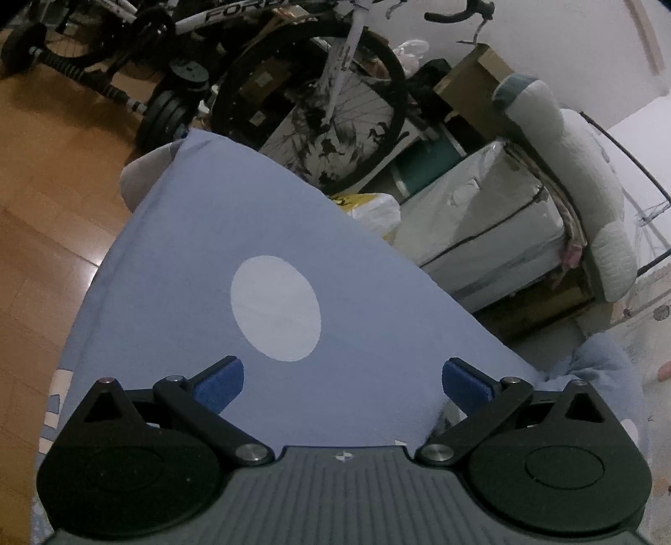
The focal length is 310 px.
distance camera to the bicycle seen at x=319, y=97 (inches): 32.7
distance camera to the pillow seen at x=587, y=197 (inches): 27.8
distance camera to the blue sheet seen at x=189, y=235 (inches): 8.8
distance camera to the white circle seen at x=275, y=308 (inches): 9.9
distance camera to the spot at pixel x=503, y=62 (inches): 28.9
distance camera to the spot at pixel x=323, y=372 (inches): 10.1
